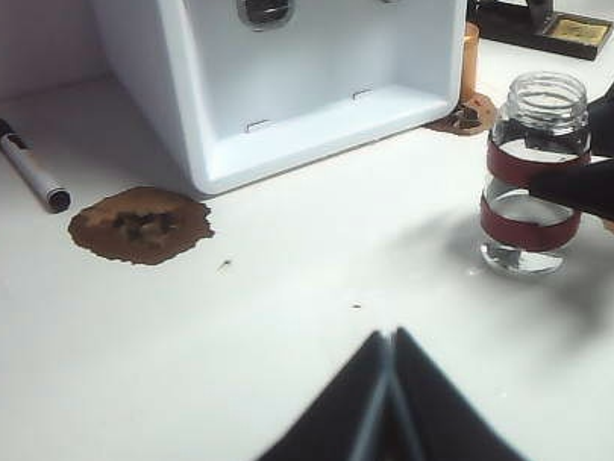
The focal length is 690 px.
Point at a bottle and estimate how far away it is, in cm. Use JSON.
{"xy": [540, 134], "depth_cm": 40.2}
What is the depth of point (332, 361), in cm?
41.0
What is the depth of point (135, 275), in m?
0.470
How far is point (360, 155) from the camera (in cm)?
57.9
